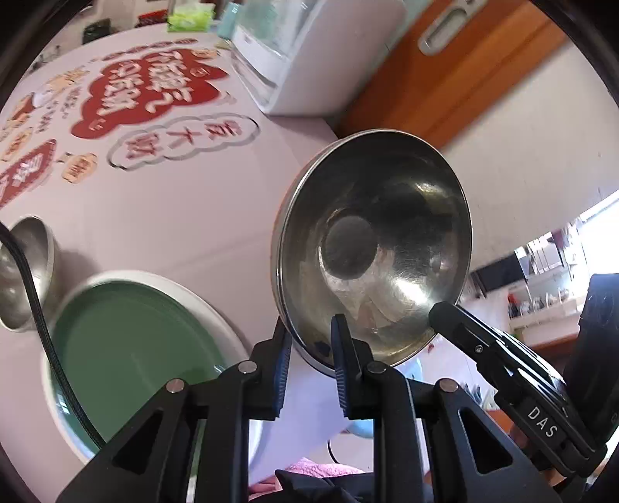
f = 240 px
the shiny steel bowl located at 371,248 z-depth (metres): 0.143
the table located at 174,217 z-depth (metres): 0.220
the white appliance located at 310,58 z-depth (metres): 0.222
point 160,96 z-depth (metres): 0.264
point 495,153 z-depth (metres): 0.194
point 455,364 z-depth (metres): 1.312
